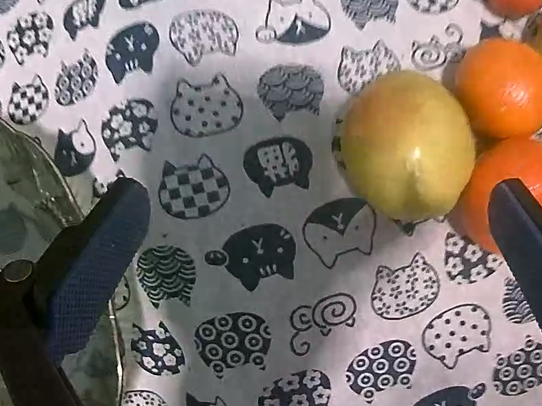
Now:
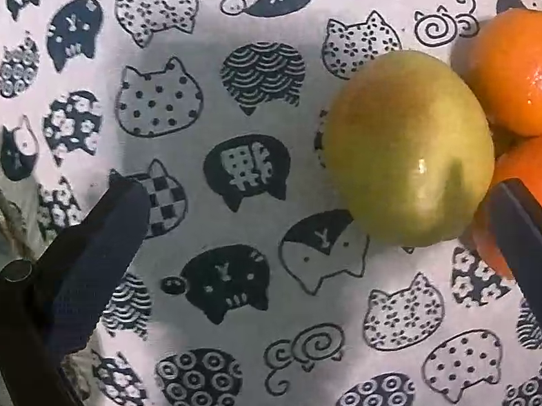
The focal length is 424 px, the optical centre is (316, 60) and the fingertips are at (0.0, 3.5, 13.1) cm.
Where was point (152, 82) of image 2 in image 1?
[201, 93]
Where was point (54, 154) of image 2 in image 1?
[111, 151]
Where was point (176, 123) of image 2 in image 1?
[221, 126]
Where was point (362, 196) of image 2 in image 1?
[367, 187]
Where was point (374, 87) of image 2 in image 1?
[377, 100]
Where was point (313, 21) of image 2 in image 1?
[330, 48]
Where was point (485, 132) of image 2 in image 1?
[468, 136]
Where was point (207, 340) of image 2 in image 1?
[242, 304]
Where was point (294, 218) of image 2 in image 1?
[316, 203]
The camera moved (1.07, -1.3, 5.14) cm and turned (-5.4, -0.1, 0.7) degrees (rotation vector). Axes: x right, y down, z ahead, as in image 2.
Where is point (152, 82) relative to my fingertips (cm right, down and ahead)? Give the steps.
In image 1: (201, 93)
Lens distortion: too large to triangulate
Depth ≈ 18.6 cm
Right of the camera ≈ -7.6 cm
Down from the camera ≈ 1.0 cm
Offset = (right, down, depth) - fingertips = (-7.6, 1.0, 18.6) - (0.0, 3.5, 13.1) = (-7.6, -2.5, 5.5) cm
Between the fingers? no
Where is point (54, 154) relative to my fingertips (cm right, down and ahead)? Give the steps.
In image 1: (111, 151)
Lens distortion: too large to triangulate
Depth ≈ 17.9 cm
Right of the camera ≈ -13.1 cm
Down from the camera ≈ 4.7 cm
Offset = (right, down, depth) - fingertips = (-13.1, 4.7, 17.9) - (0.0, 3.5, 13.1) = (-13.1, 1.2, 4.8) cm
Between the fingers? no
